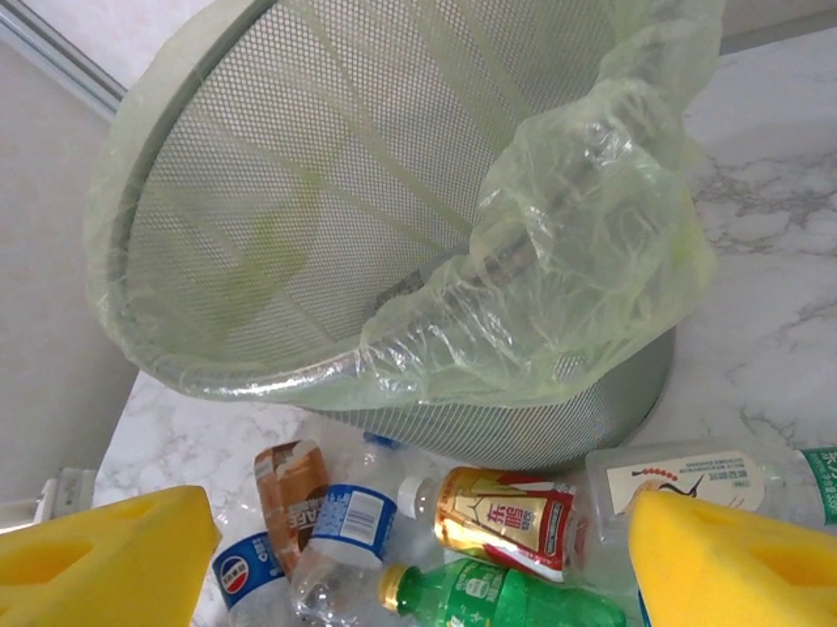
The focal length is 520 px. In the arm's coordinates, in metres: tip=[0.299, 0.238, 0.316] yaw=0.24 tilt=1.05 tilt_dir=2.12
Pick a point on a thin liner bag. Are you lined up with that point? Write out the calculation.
Thin liner bag: at (576, 261)
Going straight down, the gripper lands at: (652, 595)
Error right in the picture ≈ 0.030 m, ignoring height (the point only appears left of the landing spot because of the viewpoint)
Error up in the picture ≈ 0.062 m
Picture right, in the arm's axes = (cos(yaw), sin(yaw)) = (cos(0.24), sin(0.24)) = (0.971, 0.238)
Picture up, in the arm's axes = (-sin(yaw), cos(yaw)) = (-0.238, 0.971)
Move = error right × picture right + error up × picture up = 0.030 × (0.971, 0.238) + 0.062 × (-0.238, 0.971) = (0.014, 0.067) m
Target = tip + move = (0.299, 0.238) + (0.014, 0.067) = (0.313, 0.305) m
Length of the move = √(0.014² + 0.067²) = 0.068 m
Lined up (within 0.02 m)? 0.068 ≥ 0.02, so no
